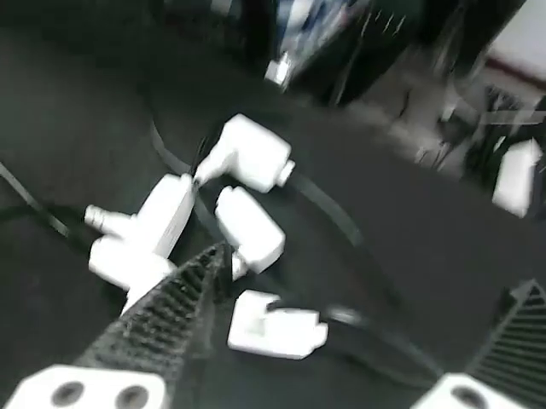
**Question:** 1.9 cm wide hole, the rounded plug at pixel (248, 227) pass or not
**Answer:** nope

**Question:** What's the depth to the flat plug at pixel (275, 328)?
**Answer:** 23.6 cm

**Question:** what is distance of the rounded plug at pixel (248, 227) to the camera
**Answer:** 24.3 cm

